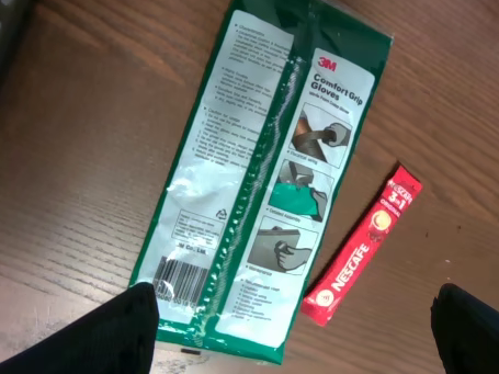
- Taking the green packet as reference, does the barcode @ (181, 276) lie to the right or left of it in the picture?
A) left
B) right
- A) left
- Based on the photo, is the barcode narrow enough to grip with fingers that open to 20 millimeters?
A) Yes
B) No
- B) No
- is the barcode down or up from the green packet in the photo? pick one
A) up
B) down
- B) down
